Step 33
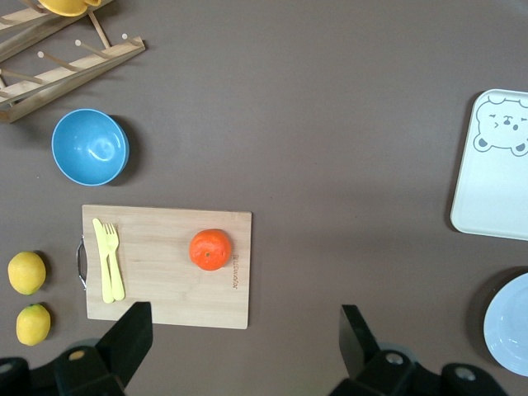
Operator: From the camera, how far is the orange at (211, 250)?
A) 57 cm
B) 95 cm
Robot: A) 57 cm
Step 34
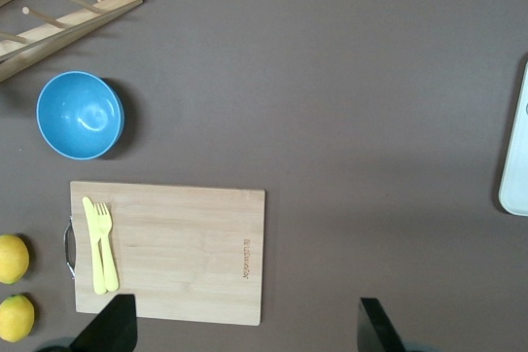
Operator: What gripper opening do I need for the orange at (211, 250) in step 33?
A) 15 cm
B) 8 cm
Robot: B) 8 cm
